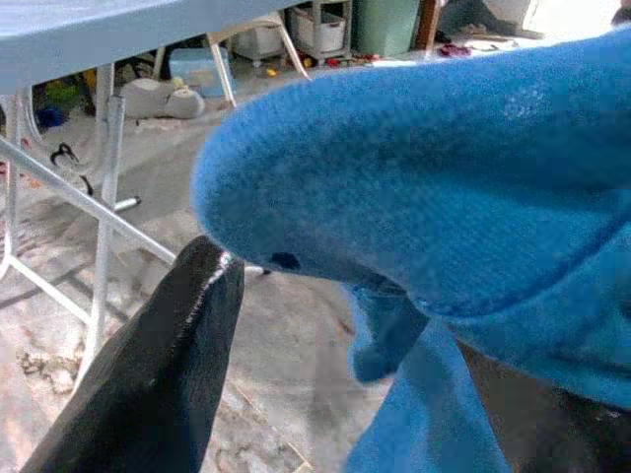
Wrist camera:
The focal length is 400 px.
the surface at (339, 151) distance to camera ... 5.7 cm.
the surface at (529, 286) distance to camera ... 6.0 cm.
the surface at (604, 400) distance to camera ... 5.8 cm.
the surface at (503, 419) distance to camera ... 7.2 cm.
